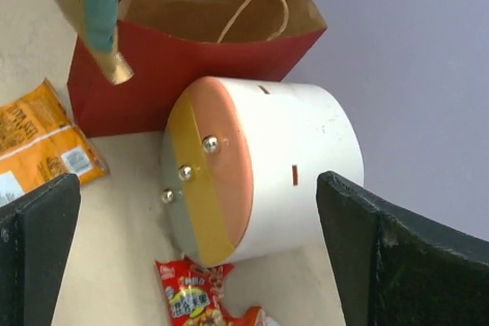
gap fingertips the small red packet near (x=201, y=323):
42.7 centimeters
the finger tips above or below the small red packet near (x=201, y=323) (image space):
above
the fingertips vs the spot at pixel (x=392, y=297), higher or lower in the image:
higher
